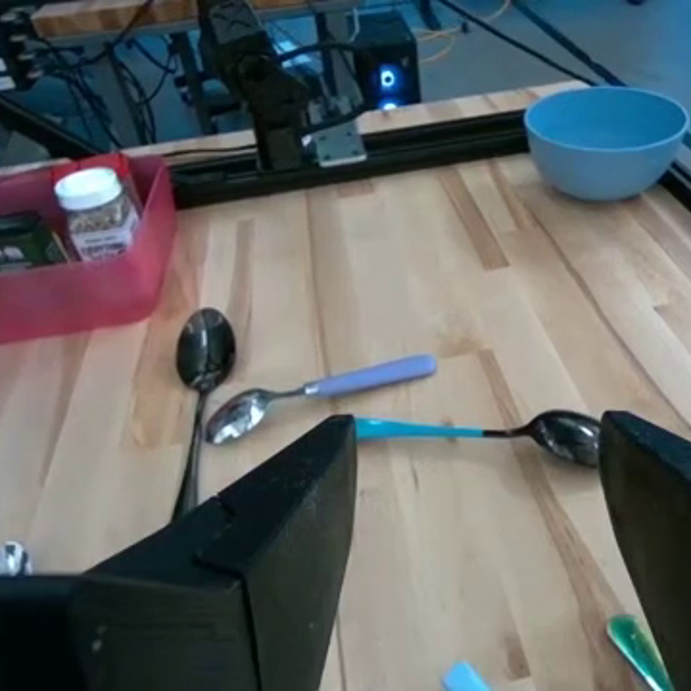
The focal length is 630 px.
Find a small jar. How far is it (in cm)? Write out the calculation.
Position in the image: (93, 194)
Opposite edges: (86, 168), (113, 256)
Span in pixels = sqrt((113 - 86)^2 + (256 - 168)^2) = 92 px
Physical span: about 6.8 cm
Distance from the camera = focal length * physical span / span in pixels = 630 * 6.8 / 92 = 46.6 cm
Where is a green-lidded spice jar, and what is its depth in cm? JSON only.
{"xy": [10, 242], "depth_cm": 48.6}
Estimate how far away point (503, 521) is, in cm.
35.1
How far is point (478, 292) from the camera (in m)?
0.513
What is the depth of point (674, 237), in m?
0.552
